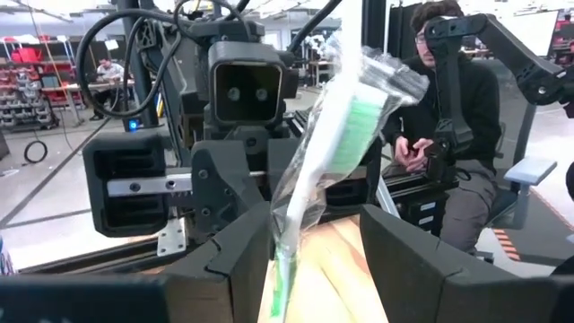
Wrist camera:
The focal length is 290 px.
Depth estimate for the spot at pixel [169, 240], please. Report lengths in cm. 60.3
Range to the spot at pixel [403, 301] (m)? 0.075
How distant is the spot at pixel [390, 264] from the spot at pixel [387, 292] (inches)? 0.4
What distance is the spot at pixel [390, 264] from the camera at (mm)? 81
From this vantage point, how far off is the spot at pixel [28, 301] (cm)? 3.5
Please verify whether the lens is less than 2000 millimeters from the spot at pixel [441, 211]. Yes
